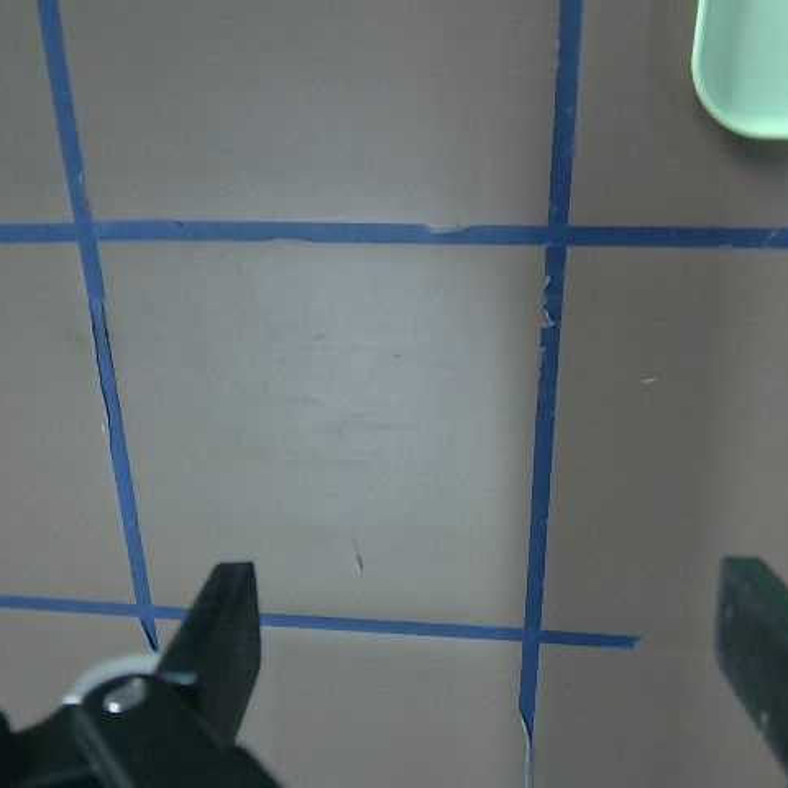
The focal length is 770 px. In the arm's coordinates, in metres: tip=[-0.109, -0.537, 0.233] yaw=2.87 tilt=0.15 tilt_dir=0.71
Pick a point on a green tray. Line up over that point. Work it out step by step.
Green tray: pixel (787, 69)
Going straight down, the gripper lands at: (503, 312)
Offset right in the image ≈ 0.122 m
Offset up in the image ≈ 0.110 m
Image right, in the arm's axes = (cos(yaw), sin(yaw)) = (cos(2.87), sin(2.87)) = (-0.963, 0.268)
Image up, in the arm's axes = (-sin(yaw), cos(yaw)) = (-0.268, -0.963)
Move = offset right * image right + offset up * image up = 0.122 * (-0.963, 0.268) + 0.110 * (-0.268, -0.963) = (-0.147, -0.073) m
Goal = tip + move = (-0.109, -0.537) + (-0.147, -0.073) = (-0.256, -0.610) m
Distance to move = sqrt((-0.147)^2 + (-0.073)^2) = 0.164 m
Lined up before moving (within 0.02 m)? 0.164 >= 0.02, so no
